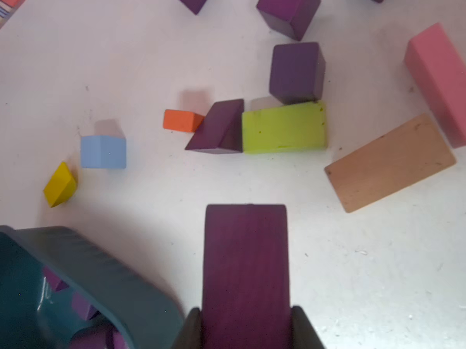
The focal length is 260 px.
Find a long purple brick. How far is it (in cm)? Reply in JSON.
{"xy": [245, 264], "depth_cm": 9.7}
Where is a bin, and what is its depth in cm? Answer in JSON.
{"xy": [95, 259], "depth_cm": 25.8}
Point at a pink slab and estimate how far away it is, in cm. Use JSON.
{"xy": [451, 82], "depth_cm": 13.5}
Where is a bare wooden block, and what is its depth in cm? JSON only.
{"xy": [389, 163], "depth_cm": 14.8}
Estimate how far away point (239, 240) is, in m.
0.099
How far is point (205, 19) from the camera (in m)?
0.235
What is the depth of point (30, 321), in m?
0.325
